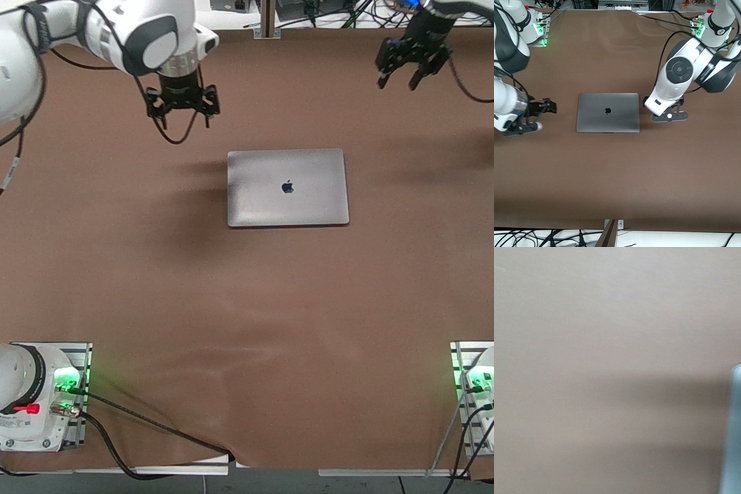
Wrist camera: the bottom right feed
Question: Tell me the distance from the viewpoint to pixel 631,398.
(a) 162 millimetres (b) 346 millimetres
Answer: b

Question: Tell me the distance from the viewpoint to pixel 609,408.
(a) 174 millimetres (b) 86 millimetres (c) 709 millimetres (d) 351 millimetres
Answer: d

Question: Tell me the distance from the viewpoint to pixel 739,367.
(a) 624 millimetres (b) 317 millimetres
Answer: b

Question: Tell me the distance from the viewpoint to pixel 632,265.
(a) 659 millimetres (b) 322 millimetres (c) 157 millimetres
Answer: b

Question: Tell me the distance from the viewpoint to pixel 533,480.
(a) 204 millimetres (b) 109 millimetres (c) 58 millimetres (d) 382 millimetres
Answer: d

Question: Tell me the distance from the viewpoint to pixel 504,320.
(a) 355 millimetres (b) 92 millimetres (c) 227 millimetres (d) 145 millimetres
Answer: a

